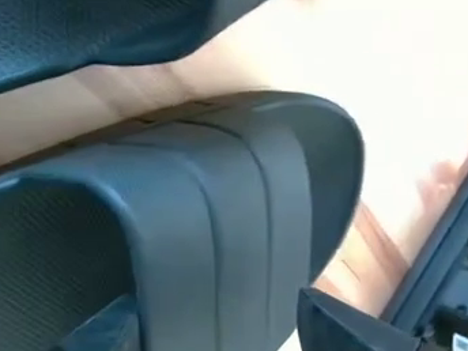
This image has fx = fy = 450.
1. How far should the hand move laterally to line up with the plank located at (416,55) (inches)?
4.1 to the right
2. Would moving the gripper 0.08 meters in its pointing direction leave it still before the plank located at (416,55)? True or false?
true
